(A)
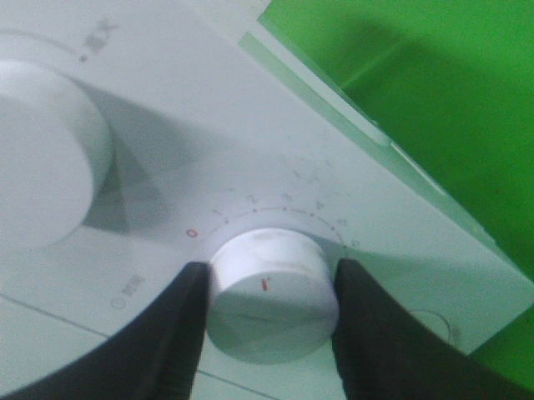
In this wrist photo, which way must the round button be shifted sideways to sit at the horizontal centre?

right

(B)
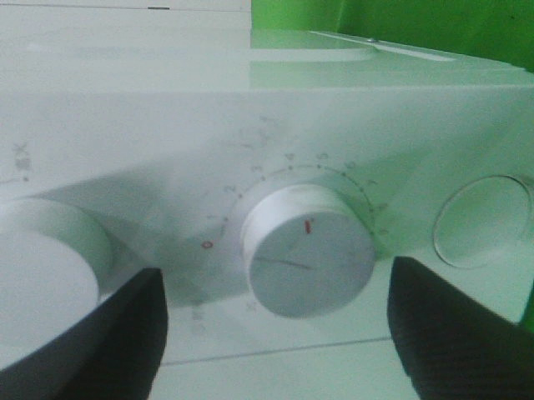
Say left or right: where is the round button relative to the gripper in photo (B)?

right

